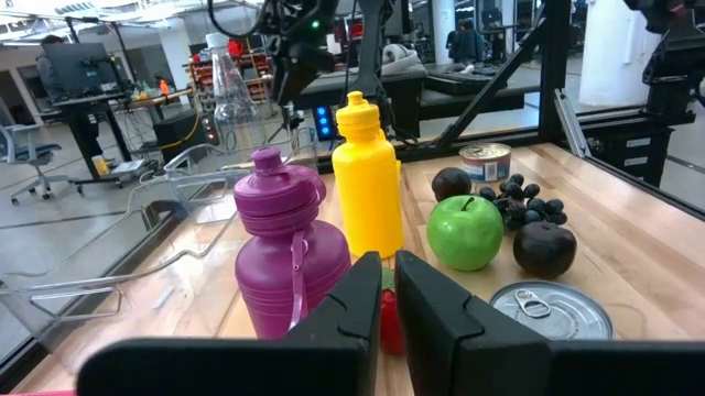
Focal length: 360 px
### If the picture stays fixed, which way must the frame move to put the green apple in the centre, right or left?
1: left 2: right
2

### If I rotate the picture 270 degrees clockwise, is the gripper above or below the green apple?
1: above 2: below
2

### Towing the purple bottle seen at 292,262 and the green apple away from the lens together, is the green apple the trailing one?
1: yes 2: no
2

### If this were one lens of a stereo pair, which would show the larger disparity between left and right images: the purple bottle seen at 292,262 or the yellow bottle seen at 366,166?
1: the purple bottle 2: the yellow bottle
1

